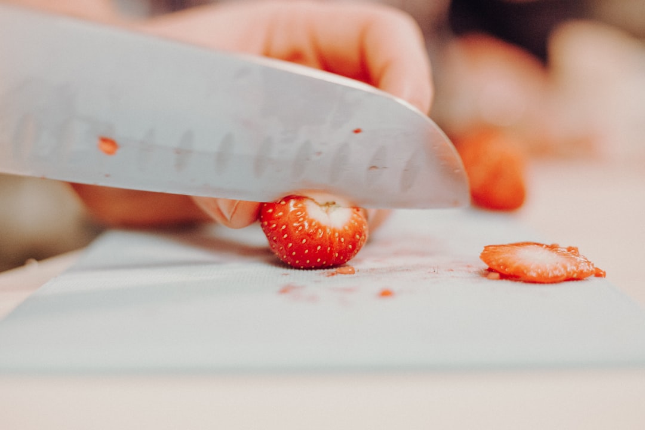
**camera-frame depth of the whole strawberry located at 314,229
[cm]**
Looks like 20.7 centimetres.

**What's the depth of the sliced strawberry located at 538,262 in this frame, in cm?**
I'd estimate 20.2 centimetres.

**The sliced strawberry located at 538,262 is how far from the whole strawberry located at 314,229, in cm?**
I get 6.3 centimetres.

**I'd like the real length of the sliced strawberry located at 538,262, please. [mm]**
Somewhere around 35 millimetres.

